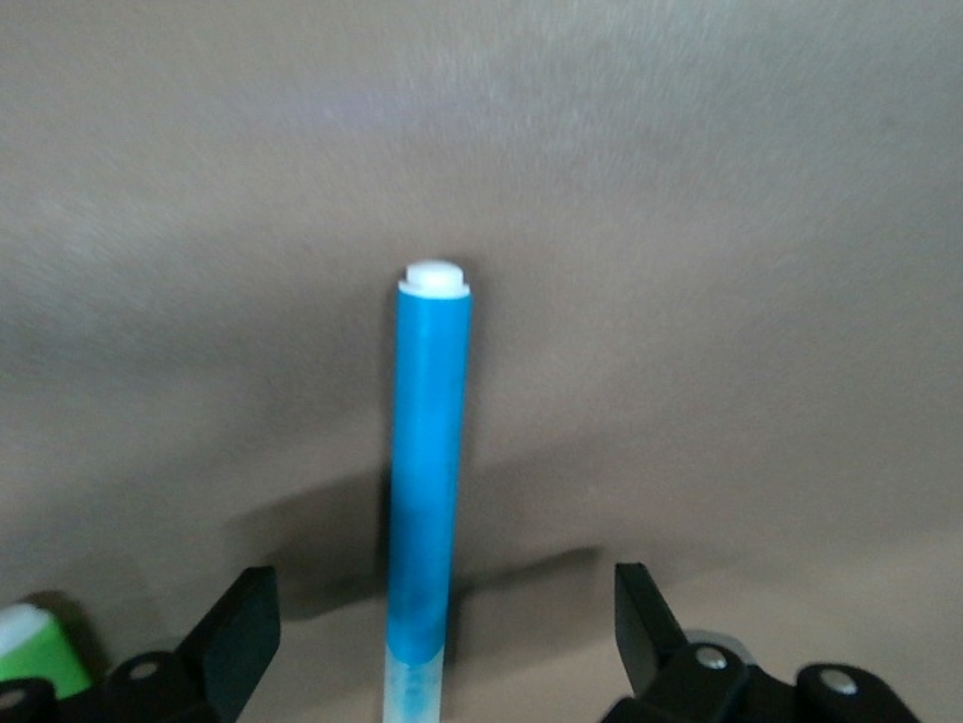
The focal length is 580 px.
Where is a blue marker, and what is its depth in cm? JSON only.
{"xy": [432, 292], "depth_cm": 12.0}
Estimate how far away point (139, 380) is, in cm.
13.2
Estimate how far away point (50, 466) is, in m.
0.135
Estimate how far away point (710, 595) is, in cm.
16.6
